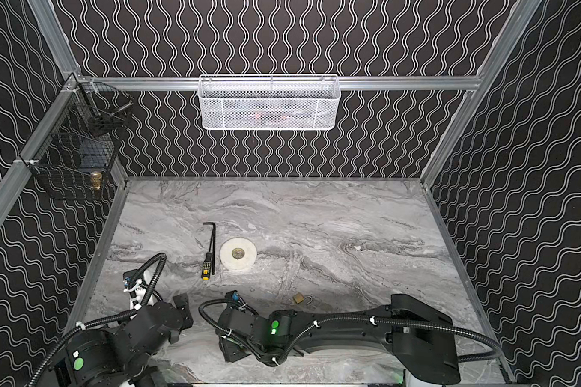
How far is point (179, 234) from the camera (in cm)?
106.6
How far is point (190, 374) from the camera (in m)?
0.803
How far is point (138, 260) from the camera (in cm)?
100.3
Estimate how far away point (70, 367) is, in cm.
44.8
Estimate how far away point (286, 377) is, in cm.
79.7
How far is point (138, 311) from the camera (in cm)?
49.4
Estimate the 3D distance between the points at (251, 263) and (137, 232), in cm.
40.4
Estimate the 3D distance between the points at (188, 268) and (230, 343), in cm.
41.6
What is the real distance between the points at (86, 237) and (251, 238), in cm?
53.2
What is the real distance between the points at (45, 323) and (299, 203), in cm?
83.5
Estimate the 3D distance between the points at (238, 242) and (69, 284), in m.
0.514
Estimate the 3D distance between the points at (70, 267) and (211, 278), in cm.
41.2
